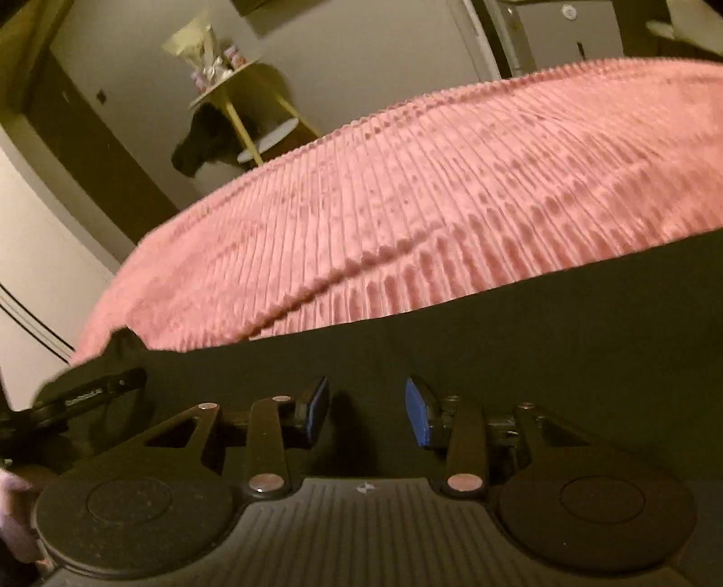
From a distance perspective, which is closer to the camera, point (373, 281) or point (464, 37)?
point (373, 281)

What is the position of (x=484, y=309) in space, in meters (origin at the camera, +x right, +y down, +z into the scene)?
(0.058, 0.001, 0.161)

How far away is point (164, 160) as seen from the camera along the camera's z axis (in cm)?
196.4

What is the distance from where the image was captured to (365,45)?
50.52 inches

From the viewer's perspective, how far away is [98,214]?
7.516 feet

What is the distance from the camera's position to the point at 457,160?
25.0cm

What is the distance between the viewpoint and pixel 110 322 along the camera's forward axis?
0.451 metres

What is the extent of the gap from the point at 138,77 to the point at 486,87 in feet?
7.559

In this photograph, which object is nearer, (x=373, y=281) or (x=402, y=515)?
(x=402, y=515)

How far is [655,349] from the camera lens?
0.108m

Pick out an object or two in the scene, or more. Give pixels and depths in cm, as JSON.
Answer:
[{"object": "pants", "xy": [542, 343], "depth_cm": 13.7}, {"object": "bedspread", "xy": [407, 190], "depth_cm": 25.6}]

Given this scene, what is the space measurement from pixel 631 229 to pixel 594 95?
203 mm

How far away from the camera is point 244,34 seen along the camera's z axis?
125.2 centimetres

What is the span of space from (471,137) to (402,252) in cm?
14.0

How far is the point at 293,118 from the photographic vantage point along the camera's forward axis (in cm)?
155.8

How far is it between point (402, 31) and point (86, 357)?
171.4cm

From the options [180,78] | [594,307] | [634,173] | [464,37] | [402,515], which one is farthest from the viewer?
[180,78]

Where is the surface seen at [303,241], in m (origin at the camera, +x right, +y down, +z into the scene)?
(-0.054, -0.057, 0.285)
